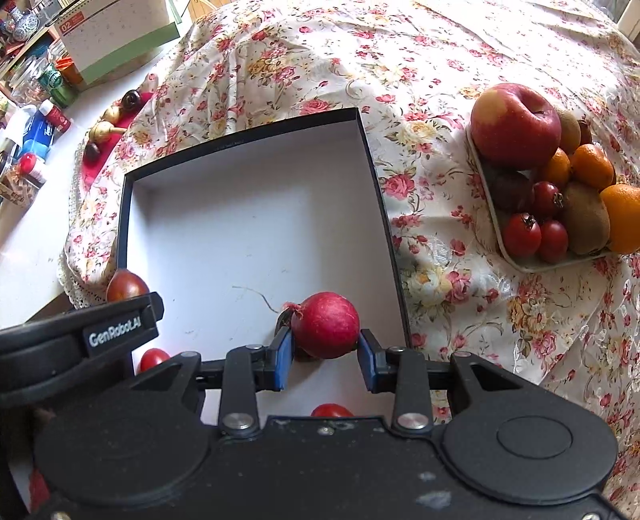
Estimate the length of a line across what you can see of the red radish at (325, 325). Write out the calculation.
Real size ≈ 3.1 cm
Opposite edges: (316, 293), (334, 358)
Size in the image = √((334 - 316)² + (358 - 293)²) = 67 px
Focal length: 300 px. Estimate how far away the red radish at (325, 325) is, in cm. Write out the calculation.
Depth = focal length · real size / size in the image = 300 · 3.1 / 67 = 13.9 cm
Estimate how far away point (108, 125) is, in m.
0.364
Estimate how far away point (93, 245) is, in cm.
31.3
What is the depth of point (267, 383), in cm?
9.3
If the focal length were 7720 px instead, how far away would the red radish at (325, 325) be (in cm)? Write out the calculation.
Depth = focal length · real size / size in the image = 7720 · 3.1 / 67 = 357.2 cm
